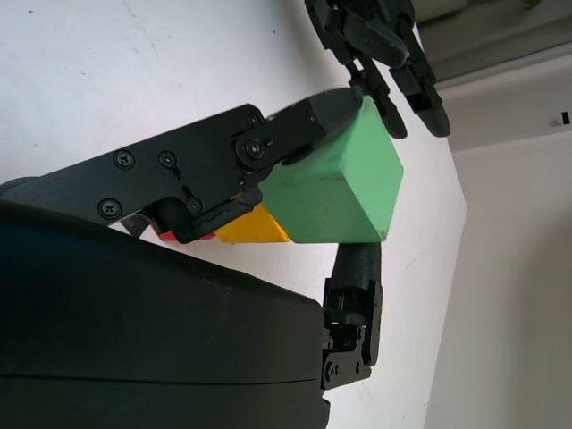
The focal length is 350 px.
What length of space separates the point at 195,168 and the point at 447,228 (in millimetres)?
787

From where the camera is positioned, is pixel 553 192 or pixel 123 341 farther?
pixel 553 192

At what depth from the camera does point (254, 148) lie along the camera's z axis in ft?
0.30

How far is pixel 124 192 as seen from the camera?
7.1cm

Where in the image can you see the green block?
(335,183)

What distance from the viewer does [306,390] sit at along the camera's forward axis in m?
0.09

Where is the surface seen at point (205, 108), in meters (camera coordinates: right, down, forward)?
(-0.067, -0.080, 0.264)

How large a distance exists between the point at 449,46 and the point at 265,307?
4.059 feet

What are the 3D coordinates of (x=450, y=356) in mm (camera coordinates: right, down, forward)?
(310, 278, 689)

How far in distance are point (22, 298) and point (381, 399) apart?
50.7 centimetres

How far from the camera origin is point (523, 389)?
0.65m

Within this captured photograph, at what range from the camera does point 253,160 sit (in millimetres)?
90

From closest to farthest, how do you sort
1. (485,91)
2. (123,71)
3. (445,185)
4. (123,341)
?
(123,341)
(123,71)
(445,185)
(485,91)

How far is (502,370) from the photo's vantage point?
0.67 m

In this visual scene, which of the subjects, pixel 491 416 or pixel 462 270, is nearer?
pixel 491 416

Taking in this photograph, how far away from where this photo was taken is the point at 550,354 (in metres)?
0.69

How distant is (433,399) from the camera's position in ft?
2.09

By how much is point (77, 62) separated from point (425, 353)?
650 mm
